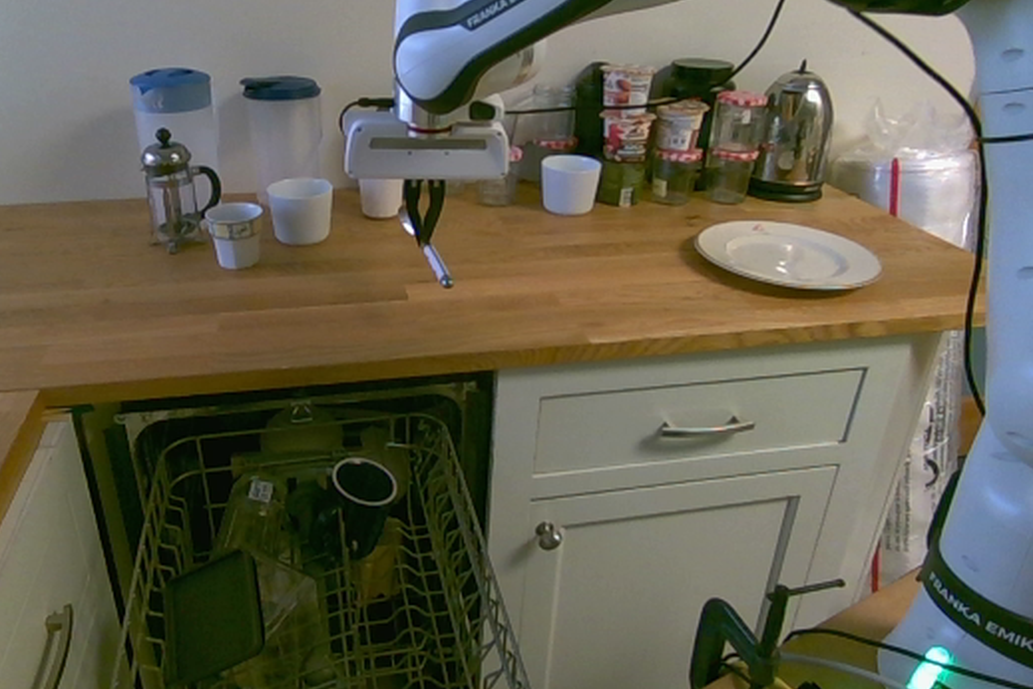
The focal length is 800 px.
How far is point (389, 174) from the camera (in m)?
0.988
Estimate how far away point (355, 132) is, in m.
0.959
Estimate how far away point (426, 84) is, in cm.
78.4
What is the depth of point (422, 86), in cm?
78.7
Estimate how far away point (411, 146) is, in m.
0.973
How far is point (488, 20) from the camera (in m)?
0.730
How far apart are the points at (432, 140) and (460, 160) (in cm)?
4.3
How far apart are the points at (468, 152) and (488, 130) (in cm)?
3.9
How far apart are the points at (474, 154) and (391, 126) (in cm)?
10.9
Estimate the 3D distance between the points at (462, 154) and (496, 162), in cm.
4.3
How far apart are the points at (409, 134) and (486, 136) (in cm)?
9.4
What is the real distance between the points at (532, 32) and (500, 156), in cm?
27.2
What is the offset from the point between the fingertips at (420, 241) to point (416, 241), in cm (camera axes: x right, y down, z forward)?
-0.6, 0.1, -1.2
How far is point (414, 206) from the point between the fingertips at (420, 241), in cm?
5.9
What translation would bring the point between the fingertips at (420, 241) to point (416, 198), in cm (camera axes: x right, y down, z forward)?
-0.6, -5.3, -4.5
